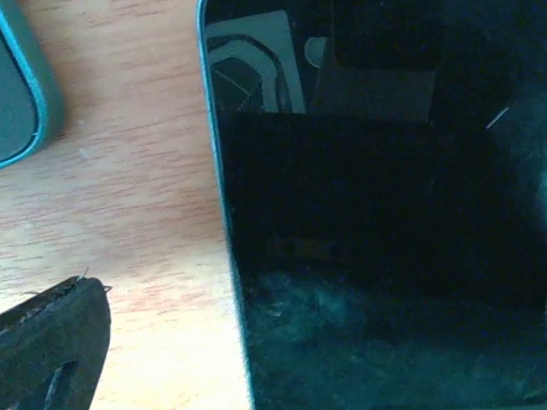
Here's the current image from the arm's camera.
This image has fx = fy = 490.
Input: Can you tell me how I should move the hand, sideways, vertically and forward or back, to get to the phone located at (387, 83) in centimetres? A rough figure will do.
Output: Right: 1 cm, up: 4 cm, forward: 2 cm.
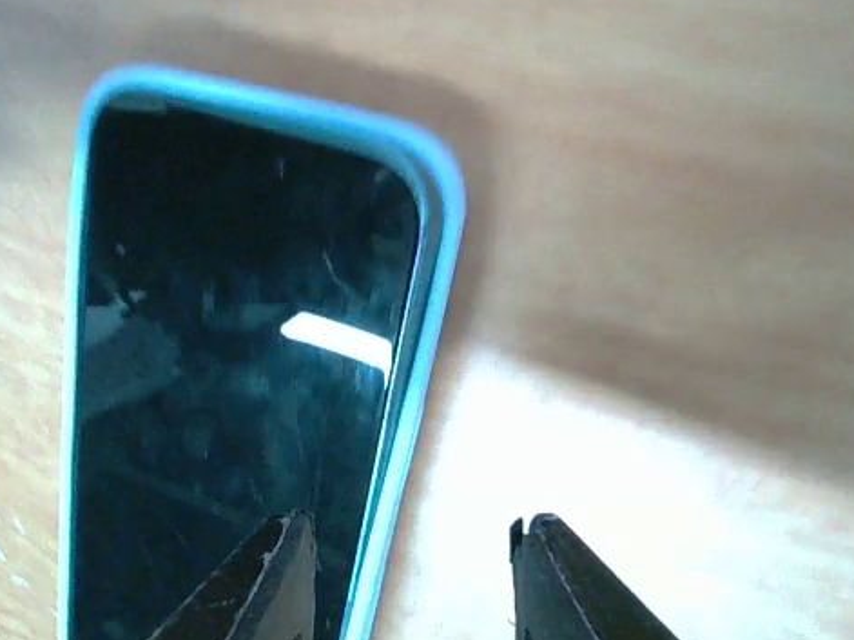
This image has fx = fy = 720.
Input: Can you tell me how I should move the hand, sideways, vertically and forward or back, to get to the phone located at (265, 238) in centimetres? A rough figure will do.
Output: Left: 3 cm, up: 3 cm, forward: 5 cm.
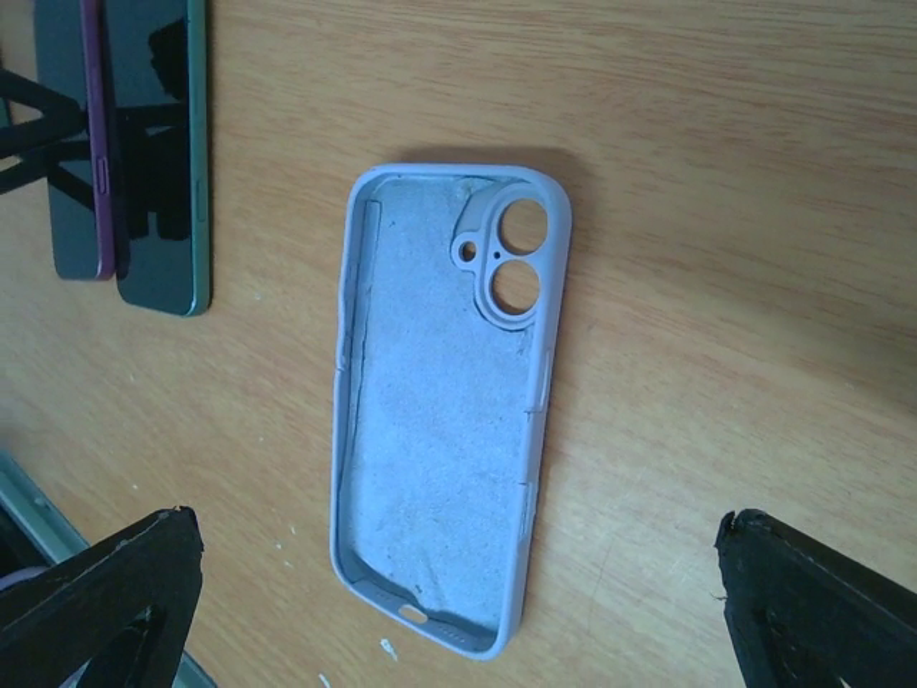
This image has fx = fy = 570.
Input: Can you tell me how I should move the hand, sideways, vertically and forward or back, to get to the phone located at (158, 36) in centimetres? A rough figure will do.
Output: Left: 13 cm, up: 8 cm, forward: 20 cm.
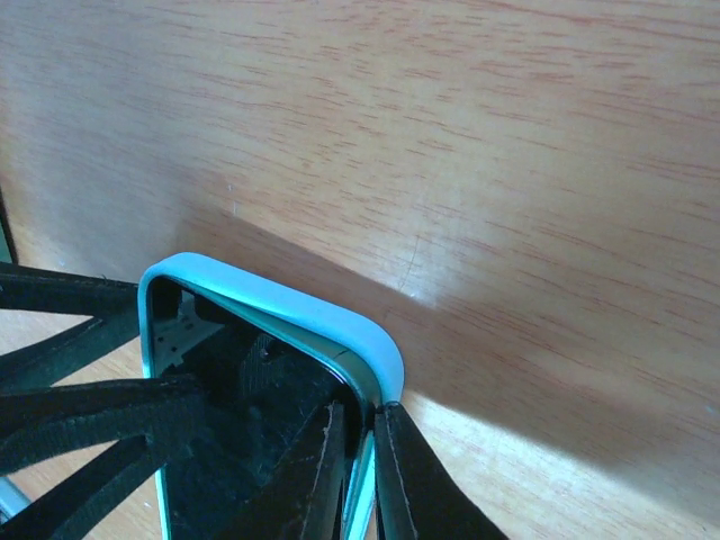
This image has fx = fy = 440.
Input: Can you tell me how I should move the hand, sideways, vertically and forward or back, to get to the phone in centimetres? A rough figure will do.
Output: Left: 3 cm, up: 1 cm, forward: 2 cm.
